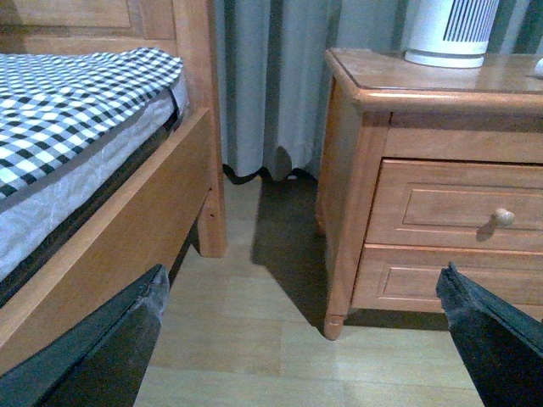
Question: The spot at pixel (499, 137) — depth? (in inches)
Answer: 16.3

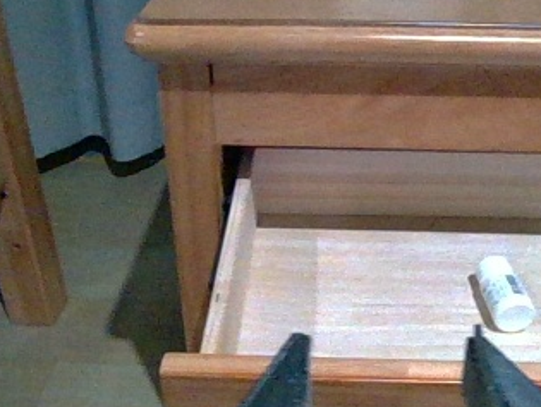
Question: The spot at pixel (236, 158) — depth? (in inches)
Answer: 23.6

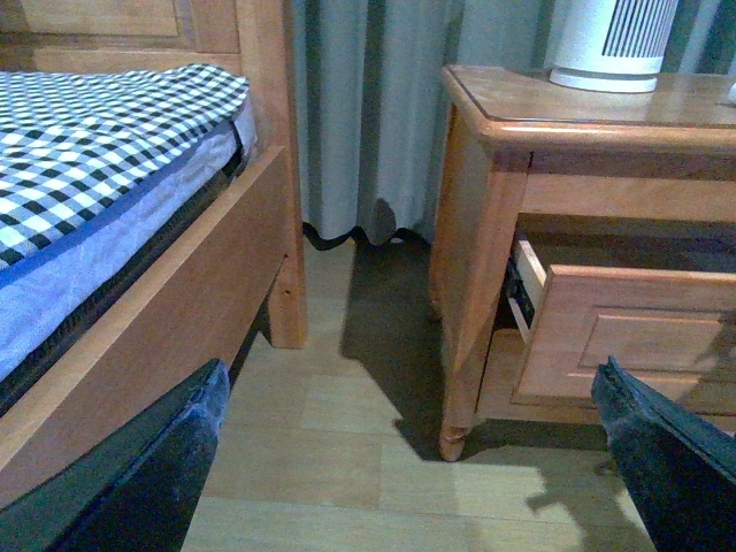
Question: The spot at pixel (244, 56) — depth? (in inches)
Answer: 22.7

